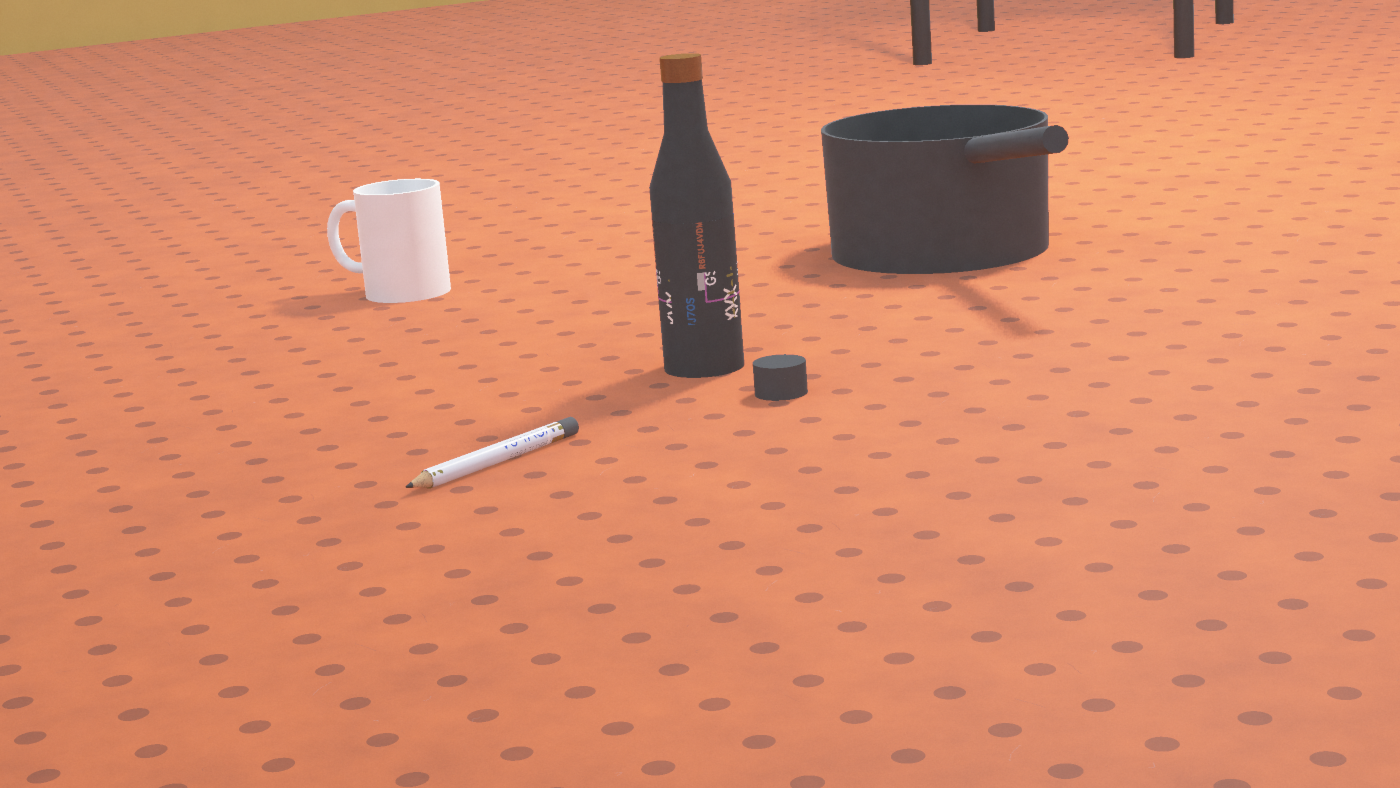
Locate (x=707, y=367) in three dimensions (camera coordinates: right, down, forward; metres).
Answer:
(0.005, -0.019, 1.589)

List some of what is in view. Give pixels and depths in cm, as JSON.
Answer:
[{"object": "mug", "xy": [396, 240], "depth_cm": 189.6}, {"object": "bottle", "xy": [694, 234], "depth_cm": 156.2}]

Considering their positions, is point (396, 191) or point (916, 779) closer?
point (916, 779)

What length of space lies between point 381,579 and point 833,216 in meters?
0.799

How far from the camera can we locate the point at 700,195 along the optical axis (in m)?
1.556

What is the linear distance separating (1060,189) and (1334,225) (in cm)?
33.1

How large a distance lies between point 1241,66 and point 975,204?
1216 millimetres

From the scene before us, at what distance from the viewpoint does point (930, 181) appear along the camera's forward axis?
6.029ft

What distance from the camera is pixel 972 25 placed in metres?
3.620

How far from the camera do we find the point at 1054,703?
0.995 m

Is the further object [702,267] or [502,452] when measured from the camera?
[702,267]

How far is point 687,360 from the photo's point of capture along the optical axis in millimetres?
1590

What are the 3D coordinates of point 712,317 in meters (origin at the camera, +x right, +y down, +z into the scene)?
(0.009, -0.056, 1.580)

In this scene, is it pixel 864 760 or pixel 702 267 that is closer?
pixel 864 760

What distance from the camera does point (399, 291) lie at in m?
1.908

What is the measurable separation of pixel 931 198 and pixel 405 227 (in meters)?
0.456

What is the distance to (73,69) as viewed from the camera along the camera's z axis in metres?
4.036

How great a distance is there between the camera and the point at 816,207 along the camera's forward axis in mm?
2189
